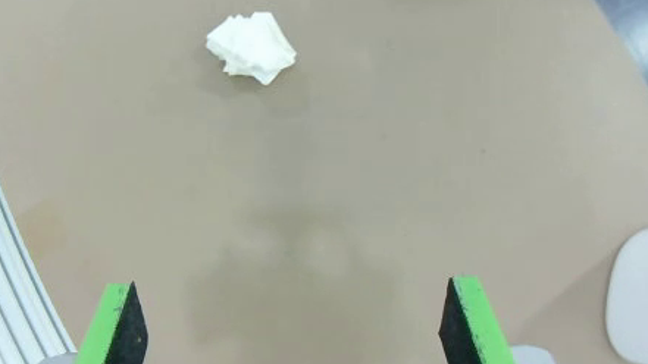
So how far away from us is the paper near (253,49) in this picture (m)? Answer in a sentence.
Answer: The picture puts the paper near (253,49) at a depth of 0.426 m.
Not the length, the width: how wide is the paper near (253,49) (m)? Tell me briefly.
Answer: The width of the paper near (253,49) is 0.058 m.
